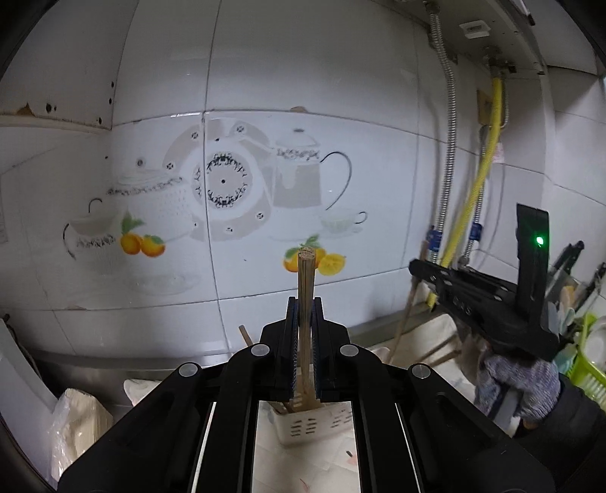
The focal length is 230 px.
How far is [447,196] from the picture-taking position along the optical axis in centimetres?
34.7

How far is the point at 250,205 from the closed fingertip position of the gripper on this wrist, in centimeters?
18.8

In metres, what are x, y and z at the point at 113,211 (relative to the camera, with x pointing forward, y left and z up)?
(0.216, 0.240, 0.042)

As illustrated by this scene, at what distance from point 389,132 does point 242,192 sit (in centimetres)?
23.8

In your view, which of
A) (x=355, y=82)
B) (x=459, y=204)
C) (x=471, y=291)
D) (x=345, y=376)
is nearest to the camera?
(x=345, y=376)

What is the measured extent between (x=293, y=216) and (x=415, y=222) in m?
0.235

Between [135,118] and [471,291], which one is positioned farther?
[135,118]

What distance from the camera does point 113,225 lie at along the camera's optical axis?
222mm

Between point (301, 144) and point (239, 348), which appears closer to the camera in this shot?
point (301, 144)

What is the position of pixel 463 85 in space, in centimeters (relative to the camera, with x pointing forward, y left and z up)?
(33.2, -34.9, 35.2)

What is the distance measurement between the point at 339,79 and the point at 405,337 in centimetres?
51.4

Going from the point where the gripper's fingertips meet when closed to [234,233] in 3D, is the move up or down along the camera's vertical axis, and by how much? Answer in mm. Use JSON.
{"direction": "up", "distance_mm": 50}

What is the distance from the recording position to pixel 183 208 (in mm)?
253

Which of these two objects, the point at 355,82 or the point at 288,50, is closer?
the point at 288,50

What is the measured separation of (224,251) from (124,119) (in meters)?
0.221

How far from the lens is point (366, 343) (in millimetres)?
429

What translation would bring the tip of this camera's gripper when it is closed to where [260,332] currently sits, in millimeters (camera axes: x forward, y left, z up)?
(229, 74, -109)

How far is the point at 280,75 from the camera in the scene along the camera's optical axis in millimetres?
234

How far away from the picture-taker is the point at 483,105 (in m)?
0.350

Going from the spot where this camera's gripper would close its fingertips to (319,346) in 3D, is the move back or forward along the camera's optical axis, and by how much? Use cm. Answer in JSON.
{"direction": "back", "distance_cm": 4.6}

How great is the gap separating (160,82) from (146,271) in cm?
24.3

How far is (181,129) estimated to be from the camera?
0.717 ft

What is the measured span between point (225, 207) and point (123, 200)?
0.449 feet

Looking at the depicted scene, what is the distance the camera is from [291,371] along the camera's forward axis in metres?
0.072

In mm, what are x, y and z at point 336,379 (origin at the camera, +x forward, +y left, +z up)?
(70, -11, -46)

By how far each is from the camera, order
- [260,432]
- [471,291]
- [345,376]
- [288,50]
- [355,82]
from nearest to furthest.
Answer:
[345,376]
[471,291]
[288,50]
[355,82]
[260,432]

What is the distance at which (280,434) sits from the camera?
25.8 centimetres
